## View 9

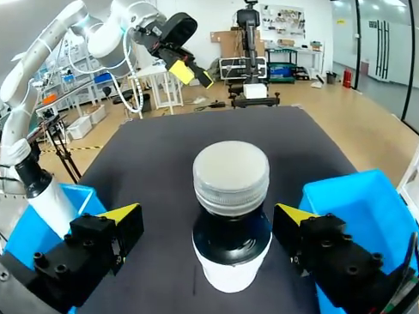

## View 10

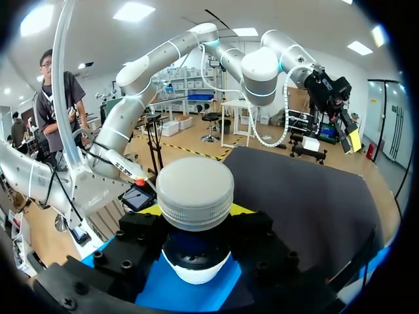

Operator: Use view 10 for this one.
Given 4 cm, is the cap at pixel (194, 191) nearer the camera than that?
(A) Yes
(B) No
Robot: B
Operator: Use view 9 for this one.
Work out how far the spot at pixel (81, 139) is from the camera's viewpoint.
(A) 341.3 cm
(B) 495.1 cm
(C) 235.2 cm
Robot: C
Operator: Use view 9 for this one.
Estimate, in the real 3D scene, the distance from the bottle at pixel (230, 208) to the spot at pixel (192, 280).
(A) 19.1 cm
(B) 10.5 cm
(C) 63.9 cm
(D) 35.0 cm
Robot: A
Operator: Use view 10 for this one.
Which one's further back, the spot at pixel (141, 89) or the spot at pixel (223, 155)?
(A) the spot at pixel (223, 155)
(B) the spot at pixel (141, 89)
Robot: A
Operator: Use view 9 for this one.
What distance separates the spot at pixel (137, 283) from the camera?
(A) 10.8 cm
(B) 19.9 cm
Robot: B
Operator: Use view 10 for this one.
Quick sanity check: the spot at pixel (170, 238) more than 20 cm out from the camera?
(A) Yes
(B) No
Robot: B
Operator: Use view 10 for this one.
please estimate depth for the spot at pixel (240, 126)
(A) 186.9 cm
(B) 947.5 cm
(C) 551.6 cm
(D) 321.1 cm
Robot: D
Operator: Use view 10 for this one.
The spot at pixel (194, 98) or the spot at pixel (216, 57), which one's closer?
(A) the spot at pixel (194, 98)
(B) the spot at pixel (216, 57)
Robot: B
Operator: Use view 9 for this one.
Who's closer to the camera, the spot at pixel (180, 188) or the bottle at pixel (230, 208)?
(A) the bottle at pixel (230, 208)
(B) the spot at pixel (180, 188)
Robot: A
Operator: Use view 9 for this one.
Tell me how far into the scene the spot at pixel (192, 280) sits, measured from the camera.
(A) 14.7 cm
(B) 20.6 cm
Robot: B
